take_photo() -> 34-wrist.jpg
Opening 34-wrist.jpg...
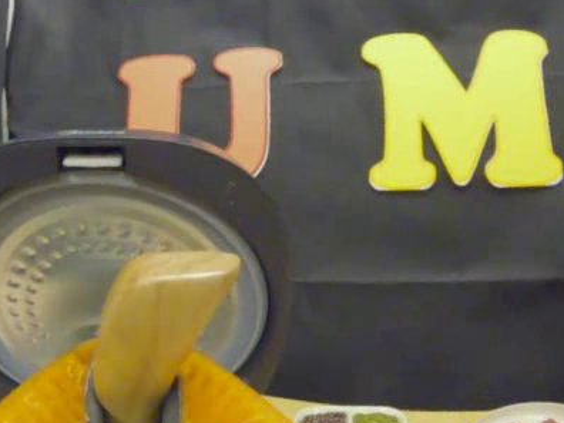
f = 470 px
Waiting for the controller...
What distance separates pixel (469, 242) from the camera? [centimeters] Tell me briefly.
It's roughly 72.2 cm from the lens.
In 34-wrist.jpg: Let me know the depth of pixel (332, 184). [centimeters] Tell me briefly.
About 74.3 cm from the camera.
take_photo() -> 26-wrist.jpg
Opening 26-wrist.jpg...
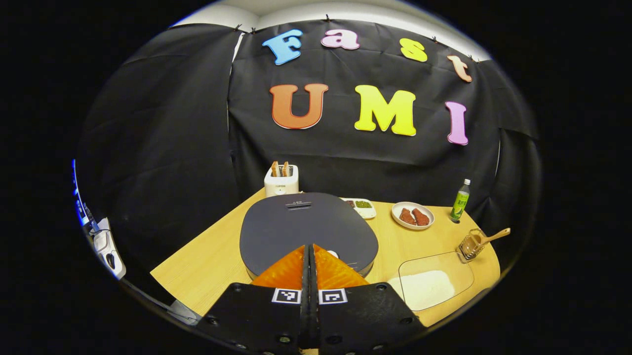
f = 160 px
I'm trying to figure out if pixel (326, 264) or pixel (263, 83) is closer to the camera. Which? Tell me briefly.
Pixel (326, 264), it seems.
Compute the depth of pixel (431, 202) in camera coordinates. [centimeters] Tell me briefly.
That's 75.5 cm.
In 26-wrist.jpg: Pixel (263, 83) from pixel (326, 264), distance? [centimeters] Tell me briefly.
They're about 93.5 cm apart.
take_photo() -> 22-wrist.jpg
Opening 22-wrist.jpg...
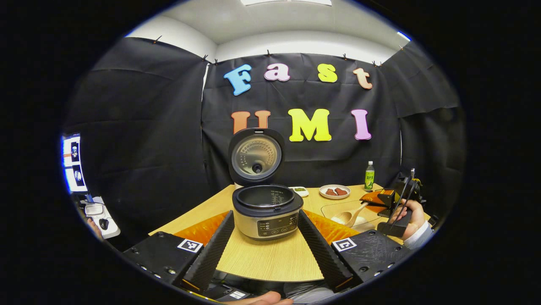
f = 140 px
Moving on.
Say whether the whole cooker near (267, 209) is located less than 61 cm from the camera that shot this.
yes
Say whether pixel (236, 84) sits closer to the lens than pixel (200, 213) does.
no
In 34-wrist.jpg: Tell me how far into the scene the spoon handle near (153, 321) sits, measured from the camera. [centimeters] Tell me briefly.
That's 10.6 cm.
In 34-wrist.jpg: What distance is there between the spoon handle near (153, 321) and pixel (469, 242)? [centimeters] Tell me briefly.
It's about 70.9 cm.
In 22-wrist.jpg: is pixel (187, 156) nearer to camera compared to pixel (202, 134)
yes
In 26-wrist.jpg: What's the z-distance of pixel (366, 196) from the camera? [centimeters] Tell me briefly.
Looks like 82.5 cm.
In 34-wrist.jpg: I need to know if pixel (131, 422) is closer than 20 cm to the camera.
yes
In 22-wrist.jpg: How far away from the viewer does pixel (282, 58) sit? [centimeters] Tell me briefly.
About 95.1 cm.
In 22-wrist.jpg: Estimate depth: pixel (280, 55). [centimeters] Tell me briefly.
94.4 cm, roughly.
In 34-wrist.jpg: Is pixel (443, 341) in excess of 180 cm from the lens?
no
